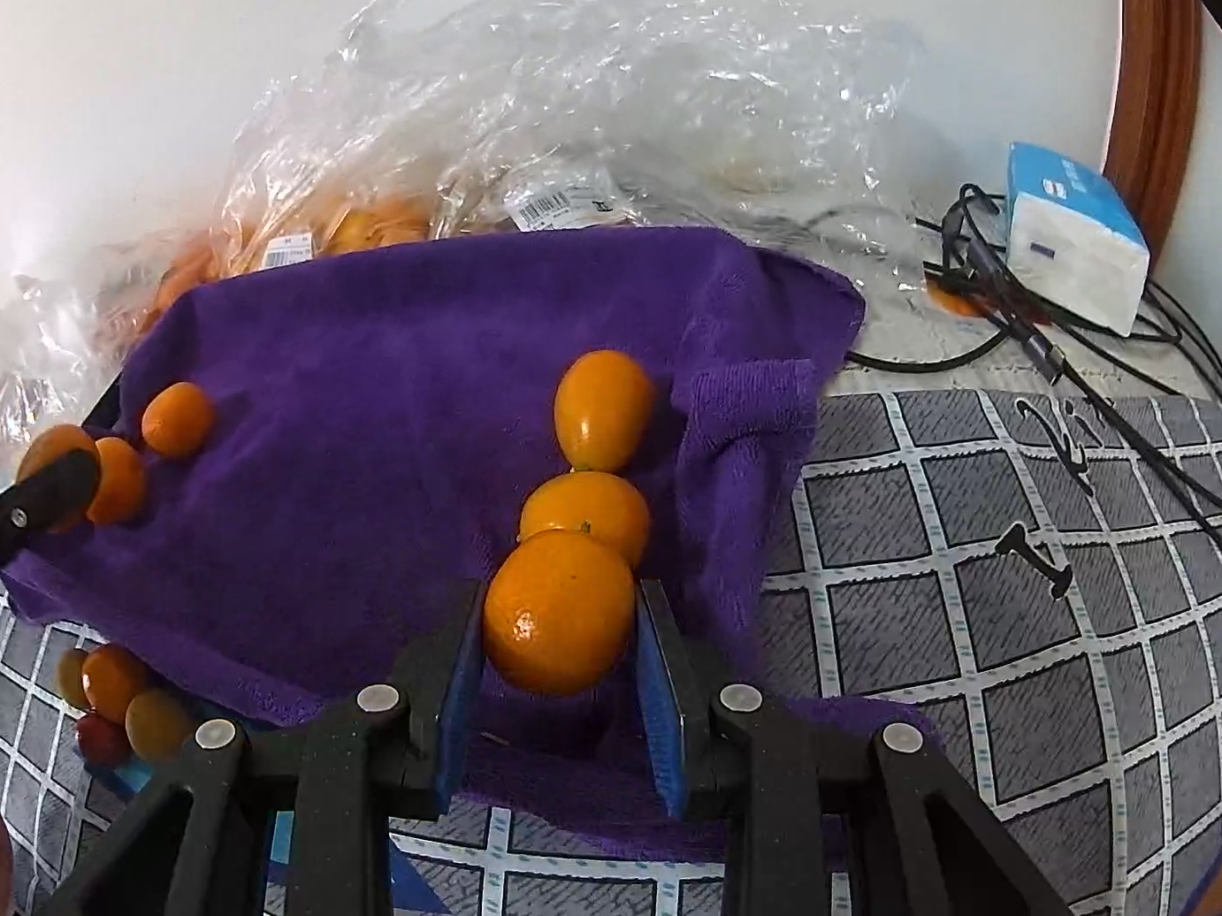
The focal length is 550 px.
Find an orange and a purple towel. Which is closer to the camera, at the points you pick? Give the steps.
Orange: at (560, 599), depth ≈ 10.4 cm
Purple towel: at (369, 467), depth ≈ 19.7 cm
Compare the depths: 10.4 < 19.7
Closer to the camera: orange
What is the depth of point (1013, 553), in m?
0.123
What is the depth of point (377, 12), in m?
0.258
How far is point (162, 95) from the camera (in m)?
0.287
